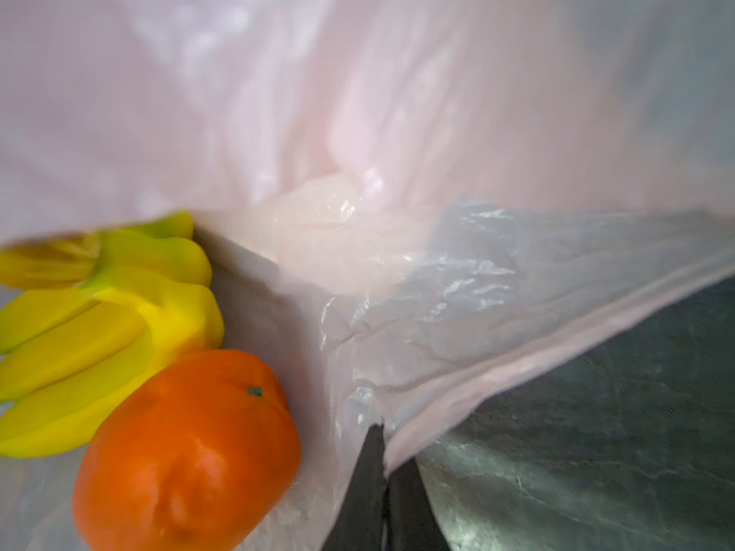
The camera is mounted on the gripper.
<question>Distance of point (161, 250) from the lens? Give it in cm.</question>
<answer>14.4</answer>
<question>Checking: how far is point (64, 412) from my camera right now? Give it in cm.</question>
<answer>16.3</answer>
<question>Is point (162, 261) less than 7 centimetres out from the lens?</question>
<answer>No</answer>
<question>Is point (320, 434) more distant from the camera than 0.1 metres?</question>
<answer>Yes</answer>
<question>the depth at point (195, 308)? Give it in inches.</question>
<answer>5.7</answer>
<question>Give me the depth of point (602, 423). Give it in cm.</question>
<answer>11.5</answer>
